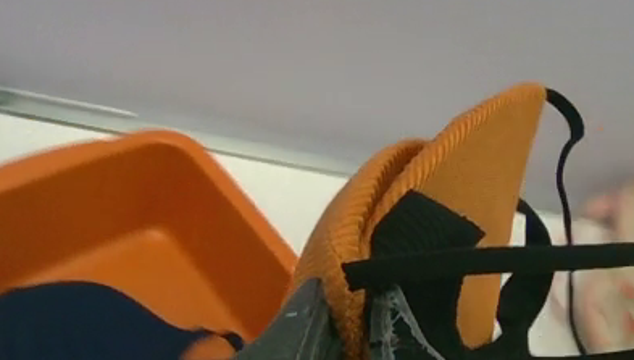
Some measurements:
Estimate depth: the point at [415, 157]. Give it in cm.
Approx. 14.6 centimetres.
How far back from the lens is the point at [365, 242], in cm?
Approx. 13.0 centimetres.
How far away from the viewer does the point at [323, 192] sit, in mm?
Approx. 756 millimetres.
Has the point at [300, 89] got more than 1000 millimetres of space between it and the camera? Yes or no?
No.
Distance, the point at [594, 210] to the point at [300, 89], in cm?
Approx. 37.1 centimetres.
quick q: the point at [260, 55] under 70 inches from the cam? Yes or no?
Yes.
